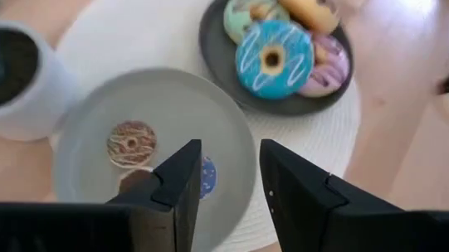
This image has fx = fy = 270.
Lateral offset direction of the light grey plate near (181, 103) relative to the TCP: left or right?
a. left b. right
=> a
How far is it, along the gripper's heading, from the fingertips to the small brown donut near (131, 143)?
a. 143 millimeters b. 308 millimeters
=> a
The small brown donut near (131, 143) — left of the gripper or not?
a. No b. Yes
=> b
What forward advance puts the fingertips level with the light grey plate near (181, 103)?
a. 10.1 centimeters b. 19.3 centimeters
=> b
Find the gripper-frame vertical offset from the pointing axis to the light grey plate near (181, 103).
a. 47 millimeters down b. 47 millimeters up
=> a
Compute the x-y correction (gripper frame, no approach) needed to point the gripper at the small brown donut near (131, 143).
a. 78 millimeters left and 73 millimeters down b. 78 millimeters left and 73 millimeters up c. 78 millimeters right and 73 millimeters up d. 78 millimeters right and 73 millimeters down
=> a
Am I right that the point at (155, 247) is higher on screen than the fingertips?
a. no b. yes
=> a
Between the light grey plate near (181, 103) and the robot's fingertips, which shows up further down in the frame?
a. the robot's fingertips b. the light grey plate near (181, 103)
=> a
